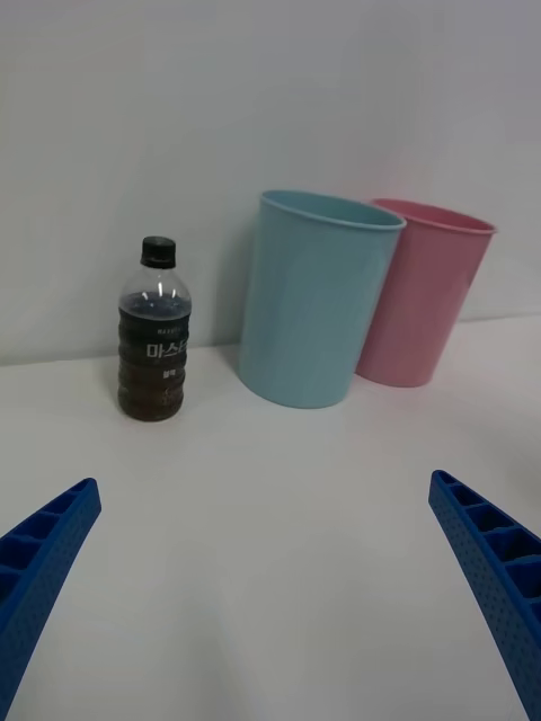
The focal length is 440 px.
> Sanity check: how long is the bottle @ (152, 330) really?
A) 19 cm B) 26 cm
A
> Measured side to side, is the bottle @ (152, 330) larger than 10 cm?
A) Yes B) No
B
> Estimate depth: the bottle @ (152, 330).
A) 41 cm B) 26 cm
A
